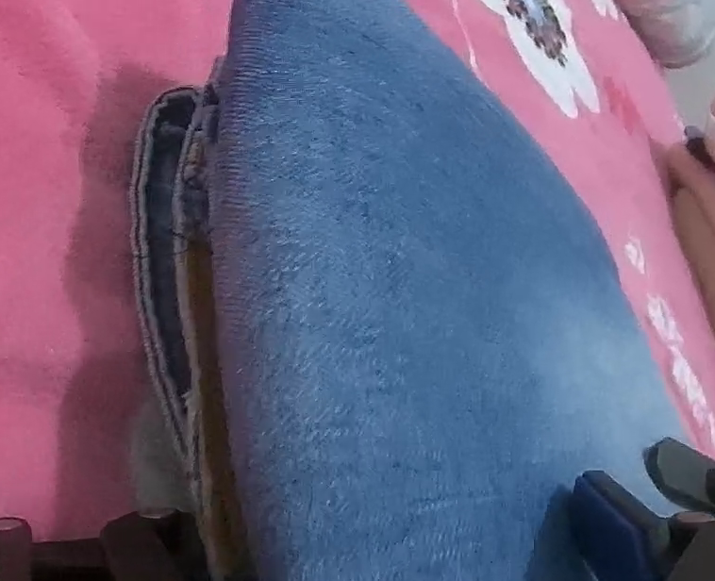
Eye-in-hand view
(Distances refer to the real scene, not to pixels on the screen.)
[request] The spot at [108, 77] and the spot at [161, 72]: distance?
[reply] about 1.9 cm
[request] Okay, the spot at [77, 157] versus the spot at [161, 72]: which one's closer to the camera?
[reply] the spot at [77, 157]
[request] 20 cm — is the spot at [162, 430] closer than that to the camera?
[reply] yes
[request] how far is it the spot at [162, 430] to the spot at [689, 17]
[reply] about 115.6 cm
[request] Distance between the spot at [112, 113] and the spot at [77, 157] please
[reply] about 1.8 cm
